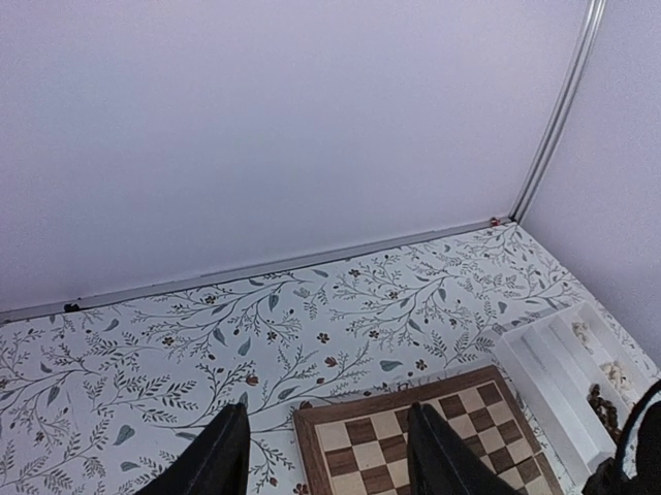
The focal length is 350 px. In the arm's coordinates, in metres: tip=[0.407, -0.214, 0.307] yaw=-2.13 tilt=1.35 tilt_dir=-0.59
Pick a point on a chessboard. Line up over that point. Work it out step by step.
Chessboard: pixel (352, 442)
Where the gripper would land: below the picture
Offset right in the picture ≈ 0.067 m
Offset up in the picture ≈ 0.090 m
Picture right, in the arm's axes = (cos(yaw), sin(yaw)) = (cos(-2.13), sin(-2.13)) = (-0.531, -0.848)
Picture up, in the arm's axes = (-sin(yaw), cos(yaw)) = (0.848, -0.531)
Move = offset right × picture right + offset up × picture up = 0.067 × (-0.531, -0.848) + 0.090 × (0.848, -0.531) = (0.041, -0.105) m
Goal = tip + move = (0.407, -0.214) + (0.041, -0.105) = (0.448, -0.319) m
Length of the move = √(0.041² + (-0.105)²) = 0.113 m
Lined up to begin with (within 0.02 m)? 0.113 ≥ 0.02, so no
